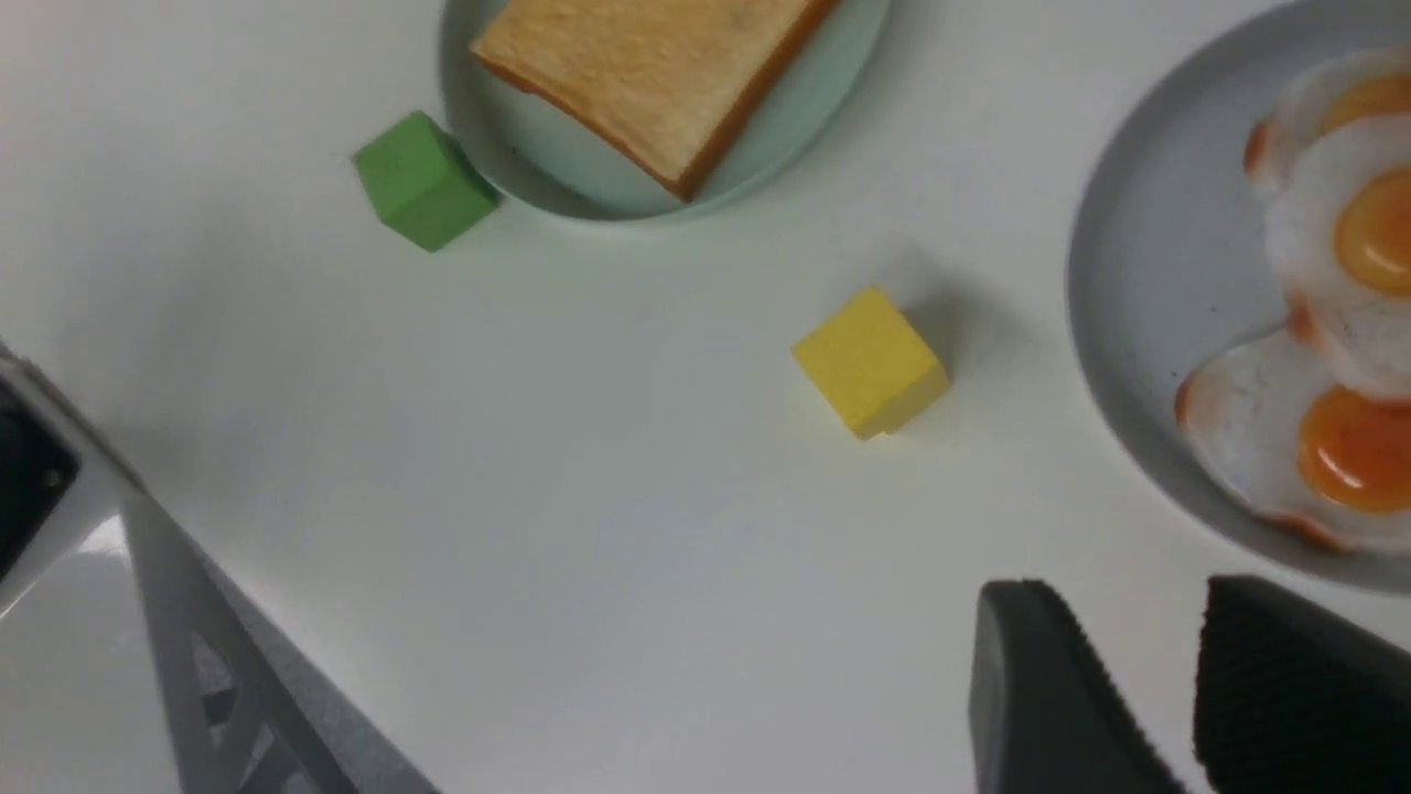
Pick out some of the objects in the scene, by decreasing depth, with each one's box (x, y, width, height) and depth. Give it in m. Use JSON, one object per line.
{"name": "gray plate", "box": [441, 0, 451, 221], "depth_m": 0.407}
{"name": "green cube", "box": [353, 111, 145, 140], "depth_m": 0.381}
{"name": "bread slice", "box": [471, 0, 367, 201], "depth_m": 0.374}
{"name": "gray plate", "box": [1068, 0, 343, 593], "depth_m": 0.318}
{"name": "yellow cube", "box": [793, 287, 156, 153], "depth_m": 0.310}
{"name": "fried egg", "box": [1245, 46, 166, 155], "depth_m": 0.308}
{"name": "fried egg", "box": [1267, 116, 144, 285], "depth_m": 0.291}
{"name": "fried egg", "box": [1175, 330, 236, 224], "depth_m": 0.290}

